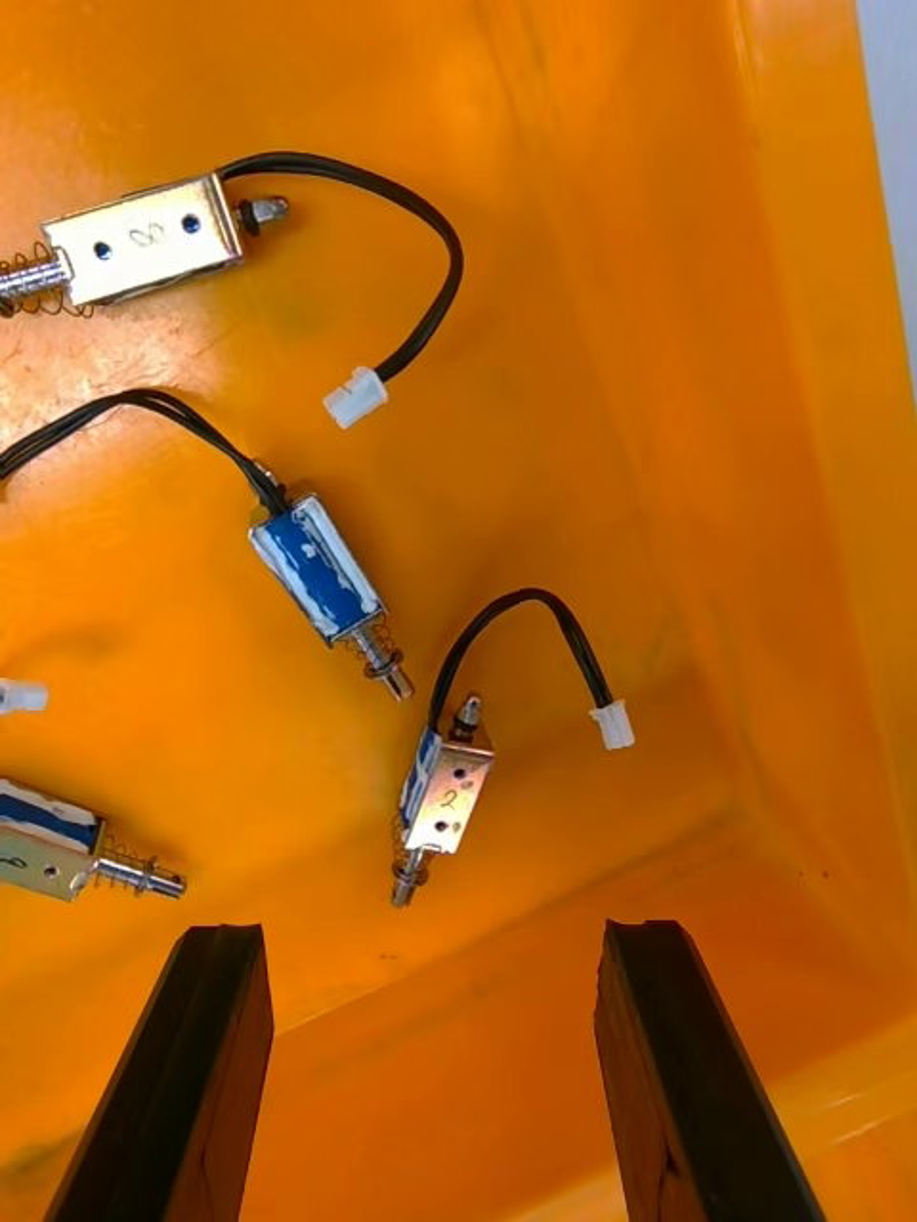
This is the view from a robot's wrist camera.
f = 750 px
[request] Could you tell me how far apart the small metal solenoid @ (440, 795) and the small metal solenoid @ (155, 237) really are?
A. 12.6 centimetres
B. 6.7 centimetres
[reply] A. 12.6 centimetres
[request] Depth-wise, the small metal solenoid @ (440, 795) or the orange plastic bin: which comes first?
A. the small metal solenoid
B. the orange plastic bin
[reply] B. the orange plastic bin
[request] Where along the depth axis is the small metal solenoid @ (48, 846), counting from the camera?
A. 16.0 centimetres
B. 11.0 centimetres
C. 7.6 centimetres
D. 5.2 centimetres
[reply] A. 16.0 centimetres
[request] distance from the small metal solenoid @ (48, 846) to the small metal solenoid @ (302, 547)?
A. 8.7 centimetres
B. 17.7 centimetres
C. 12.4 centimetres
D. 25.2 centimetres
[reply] A. 8.7 centimetres
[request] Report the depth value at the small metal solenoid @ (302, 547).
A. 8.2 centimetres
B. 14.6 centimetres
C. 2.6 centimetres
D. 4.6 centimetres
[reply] B. 14.6 centimetres
